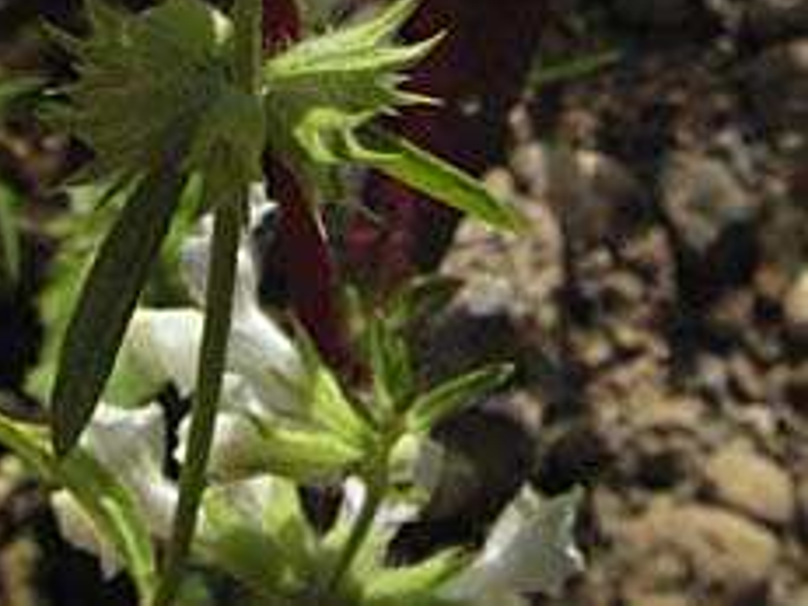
Operator: So how long's the green leaf at pixel (110, 303)? Report lengths in m.
Robot: 0.019m
